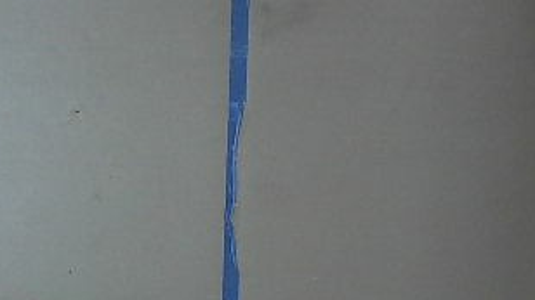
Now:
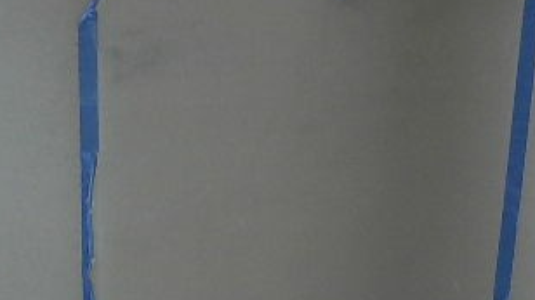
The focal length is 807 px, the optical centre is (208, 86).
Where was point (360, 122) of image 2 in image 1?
[497, 82]
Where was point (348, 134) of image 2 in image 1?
[484, 94]
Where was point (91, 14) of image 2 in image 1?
out of view
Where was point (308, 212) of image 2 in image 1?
[442, 168]
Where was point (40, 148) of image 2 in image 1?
[192, 96]
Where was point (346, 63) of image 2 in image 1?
[485, 24]
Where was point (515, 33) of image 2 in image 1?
out of view
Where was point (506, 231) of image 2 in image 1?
out of view
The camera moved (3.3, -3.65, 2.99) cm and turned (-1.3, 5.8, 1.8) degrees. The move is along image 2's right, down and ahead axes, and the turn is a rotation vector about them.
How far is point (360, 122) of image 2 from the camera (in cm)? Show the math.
Same point in image 1: (497, 82)
Lens distortion: small
With the camera's turn undone = (497, 82) rotated by (1.3, -5.8, -1.8) degrees = (407, 57)
Parallax in y = 57 - 122 = -65 px
Pixels from centre = 57 - 86 = -29 px
Depth = (focal length × move down - pixels from centre × move ahead) / parallax = (807 × (-3.65) - (-29) × 2.99) / (-65) = (-2945.55 - (-86.71)) / (-65) = -2858.84 / (-65) = 44.0 cm
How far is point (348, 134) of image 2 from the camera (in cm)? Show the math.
Same point in image 1: (484, 94)
Lens distortion: small
With the camera's turn undone = (484, 94) rotated by (1.3, -5.8, -1.8) degrees = (395, 69)
Parallax in y = 69 - 134 = -65 px
Pixels from centre = 69 - 86 = -17 px
Depth = (focal length × move down - pixels from centre × move ahead) / parallax = (807 × (-3.65) - (-17) × 2.99) / (-65) = (-2945.55 - (-50.83)) / (-65) = -2894.72 / (-65) = 44.5 cm
